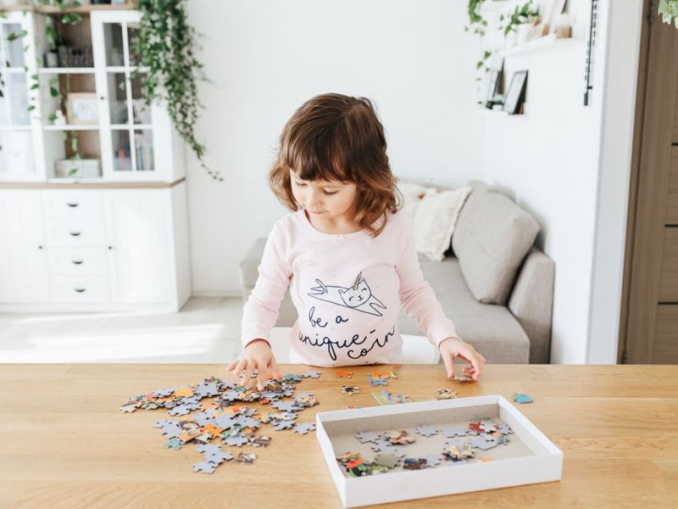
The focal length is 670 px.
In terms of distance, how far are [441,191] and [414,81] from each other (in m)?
0.84

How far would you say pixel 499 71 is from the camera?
384 centimetres

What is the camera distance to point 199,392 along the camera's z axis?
1.22 meters

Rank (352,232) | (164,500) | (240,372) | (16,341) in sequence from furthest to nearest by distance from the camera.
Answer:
(16,341) → (352,232) → (240,372) → (164,500)

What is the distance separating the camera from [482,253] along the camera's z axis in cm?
311

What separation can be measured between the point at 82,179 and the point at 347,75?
6.12 ft

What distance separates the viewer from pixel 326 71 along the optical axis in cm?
446

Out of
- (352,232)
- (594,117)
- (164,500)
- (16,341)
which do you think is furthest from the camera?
(16,341)

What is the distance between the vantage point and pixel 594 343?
2.41 metres

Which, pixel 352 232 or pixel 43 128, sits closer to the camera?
pixel 352 232

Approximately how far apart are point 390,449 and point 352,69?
377cm

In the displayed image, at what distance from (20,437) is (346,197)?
0.73 meters

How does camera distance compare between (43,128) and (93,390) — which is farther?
(43,128)

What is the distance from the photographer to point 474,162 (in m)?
4.59

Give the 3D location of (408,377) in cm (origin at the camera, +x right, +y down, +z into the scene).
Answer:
(14, 24, 130)

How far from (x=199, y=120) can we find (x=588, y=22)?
9.25 feet

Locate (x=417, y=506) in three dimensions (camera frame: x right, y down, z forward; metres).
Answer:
(0.10, 0.34, 0.89)

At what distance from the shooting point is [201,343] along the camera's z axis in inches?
149

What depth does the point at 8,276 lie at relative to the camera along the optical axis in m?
4.38

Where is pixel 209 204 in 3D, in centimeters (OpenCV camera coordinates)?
(-90, -34, 464)

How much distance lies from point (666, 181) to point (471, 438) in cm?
179

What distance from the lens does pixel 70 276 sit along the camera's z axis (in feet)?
14.3
